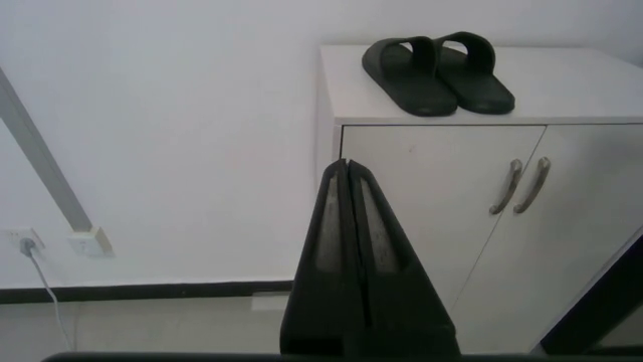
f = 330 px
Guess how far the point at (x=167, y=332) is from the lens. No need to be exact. 79 cm
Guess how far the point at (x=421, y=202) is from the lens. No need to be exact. 36 cm
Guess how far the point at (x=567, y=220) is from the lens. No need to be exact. 41 cm
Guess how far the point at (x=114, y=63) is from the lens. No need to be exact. 48 cm
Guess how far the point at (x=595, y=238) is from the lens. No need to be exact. 44 cm
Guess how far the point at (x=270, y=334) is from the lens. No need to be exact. 79 cm
